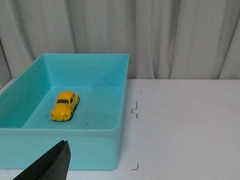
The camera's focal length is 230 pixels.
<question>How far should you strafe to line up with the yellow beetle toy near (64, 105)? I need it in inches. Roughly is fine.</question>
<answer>Left by 7 in.</answer>
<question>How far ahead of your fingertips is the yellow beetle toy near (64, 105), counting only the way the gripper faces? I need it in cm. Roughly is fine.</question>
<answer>36 cm.</answer>
